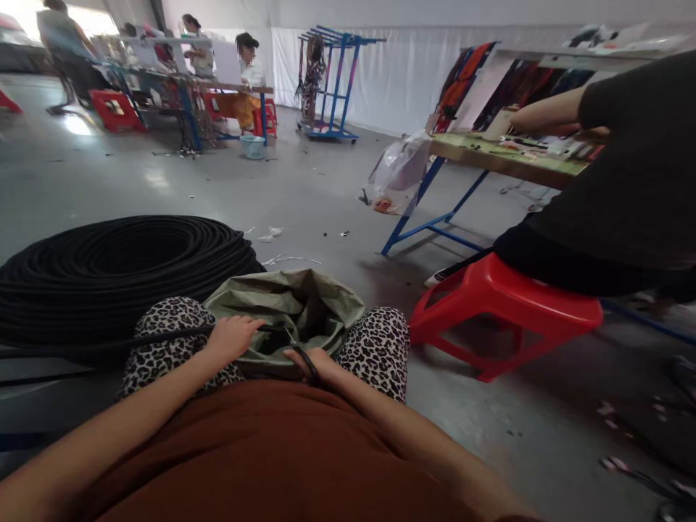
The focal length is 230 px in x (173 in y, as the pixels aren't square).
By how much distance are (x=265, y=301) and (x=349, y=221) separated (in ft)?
3.989

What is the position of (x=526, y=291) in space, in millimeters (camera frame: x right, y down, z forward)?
(490, 113, 690)

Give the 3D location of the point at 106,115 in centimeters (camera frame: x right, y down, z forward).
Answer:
(-274.2, -220.3, 230.6)

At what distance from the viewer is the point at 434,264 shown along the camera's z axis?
4.807 feet

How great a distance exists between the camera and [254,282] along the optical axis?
2.577ft

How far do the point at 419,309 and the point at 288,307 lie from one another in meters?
0.543

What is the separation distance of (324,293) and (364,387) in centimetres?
47.8

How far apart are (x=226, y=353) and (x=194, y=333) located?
127mm

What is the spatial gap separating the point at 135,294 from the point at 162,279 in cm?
8.8

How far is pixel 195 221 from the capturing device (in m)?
0.869

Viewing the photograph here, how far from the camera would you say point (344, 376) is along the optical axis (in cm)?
38.8

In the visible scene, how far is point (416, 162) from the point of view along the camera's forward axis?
3.030 feet

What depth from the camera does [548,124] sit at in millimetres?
607

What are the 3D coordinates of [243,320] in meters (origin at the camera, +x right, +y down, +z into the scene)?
(-0.207, 0.157, 0.435)

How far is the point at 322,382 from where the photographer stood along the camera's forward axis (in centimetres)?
39.3

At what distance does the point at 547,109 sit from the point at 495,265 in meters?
0.511

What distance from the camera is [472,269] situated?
807mm

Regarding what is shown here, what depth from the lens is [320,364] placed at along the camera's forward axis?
411 millimetres
